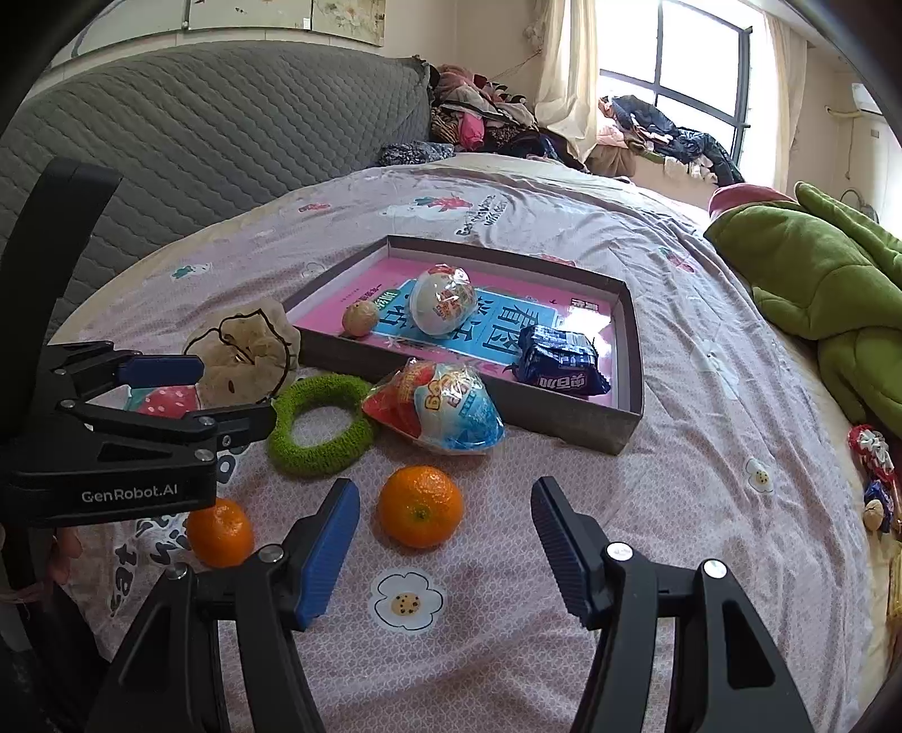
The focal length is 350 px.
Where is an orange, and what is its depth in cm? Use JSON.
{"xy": [421, 505], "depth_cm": 15.2}
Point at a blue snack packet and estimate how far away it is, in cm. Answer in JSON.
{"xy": [556, 360], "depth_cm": 22.8}
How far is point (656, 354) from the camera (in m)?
0.294
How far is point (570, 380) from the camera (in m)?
0.235
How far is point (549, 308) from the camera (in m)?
0.338
